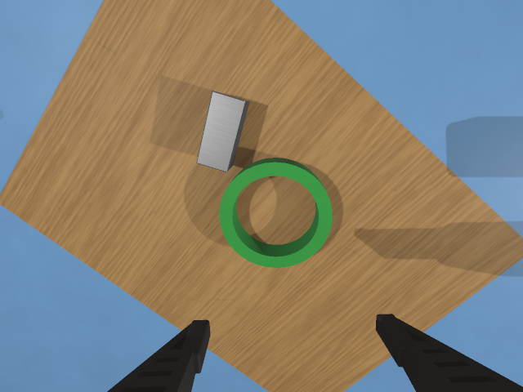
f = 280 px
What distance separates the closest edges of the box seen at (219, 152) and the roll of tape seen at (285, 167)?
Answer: 0.8 centimetres
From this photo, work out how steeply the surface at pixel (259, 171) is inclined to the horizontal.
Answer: 0 deg
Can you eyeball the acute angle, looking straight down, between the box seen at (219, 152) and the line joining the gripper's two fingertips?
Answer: 72 deg
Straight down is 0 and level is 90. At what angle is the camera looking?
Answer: 17 deg
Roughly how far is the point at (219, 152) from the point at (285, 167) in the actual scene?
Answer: 5.6 centimetres
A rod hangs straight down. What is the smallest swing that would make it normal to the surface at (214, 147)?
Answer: 0 deg
